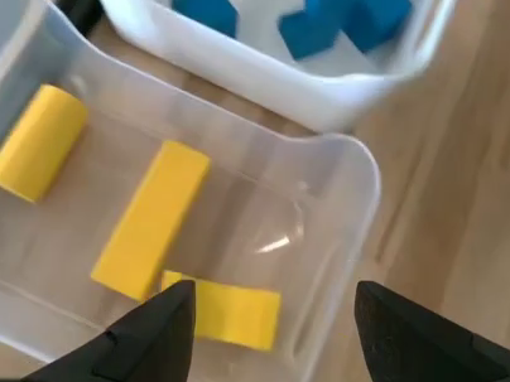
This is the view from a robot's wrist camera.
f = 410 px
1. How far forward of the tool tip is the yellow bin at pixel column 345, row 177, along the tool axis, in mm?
161mm or so.
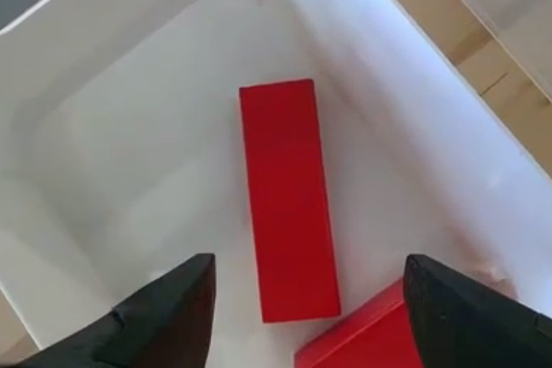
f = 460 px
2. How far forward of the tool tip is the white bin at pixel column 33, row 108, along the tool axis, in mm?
95mm or so.
